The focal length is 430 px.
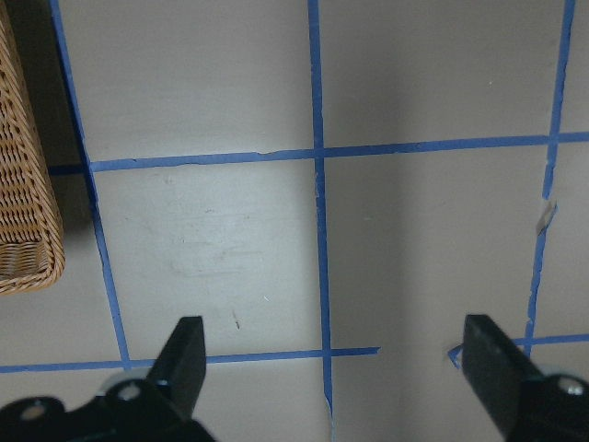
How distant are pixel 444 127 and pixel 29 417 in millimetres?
421

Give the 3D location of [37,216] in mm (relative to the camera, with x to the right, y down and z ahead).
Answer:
(-247, -3, 400)

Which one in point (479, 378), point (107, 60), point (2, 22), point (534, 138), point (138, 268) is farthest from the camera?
point (138, 268)

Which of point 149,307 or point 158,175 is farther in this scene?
point 149,307

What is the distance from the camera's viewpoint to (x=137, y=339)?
1.659ft

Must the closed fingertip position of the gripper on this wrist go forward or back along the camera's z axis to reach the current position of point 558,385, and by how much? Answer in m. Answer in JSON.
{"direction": "back", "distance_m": 0.060}

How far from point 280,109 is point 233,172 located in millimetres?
81

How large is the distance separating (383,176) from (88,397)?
0.444 metres

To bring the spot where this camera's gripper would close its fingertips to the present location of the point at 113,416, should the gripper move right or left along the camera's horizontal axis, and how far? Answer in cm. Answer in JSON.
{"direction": "left", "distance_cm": 5.1}

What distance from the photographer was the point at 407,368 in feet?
1.711

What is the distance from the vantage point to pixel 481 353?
0.129 metres

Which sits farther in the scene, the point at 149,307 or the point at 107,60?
the point at 149,307

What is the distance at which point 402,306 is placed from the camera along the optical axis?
495 mm

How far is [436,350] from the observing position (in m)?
0.514

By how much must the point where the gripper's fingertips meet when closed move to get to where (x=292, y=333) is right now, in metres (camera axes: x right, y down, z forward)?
(-0.023, 0.095, 0.346)

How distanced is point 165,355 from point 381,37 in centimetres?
37.7

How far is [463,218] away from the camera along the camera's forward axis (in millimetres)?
464

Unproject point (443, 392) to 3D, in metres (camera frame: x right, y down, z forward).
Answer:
(0.175, 0.215, 0.533)

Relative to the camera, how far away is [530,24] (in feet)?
1.331

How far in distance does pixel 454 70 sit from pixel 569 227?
21.7 centimetres

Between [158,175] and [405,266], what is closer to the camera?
[158,175]

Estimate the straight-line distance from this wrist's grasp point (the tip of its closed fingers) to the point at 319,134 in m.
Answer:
0.303

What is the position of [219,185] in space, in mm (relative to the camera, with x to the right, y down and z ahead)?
(-86, -36, 450)

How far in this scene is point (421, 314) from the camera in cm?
49.9

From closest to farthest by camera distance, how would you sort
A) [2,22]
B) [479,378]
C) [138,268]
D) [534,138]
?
1. [479,378]
2. [2,22]
3. [534,138]
4. [138,268]

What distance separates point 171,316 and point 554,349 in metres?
0.456

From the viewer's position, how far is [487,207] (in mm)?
460
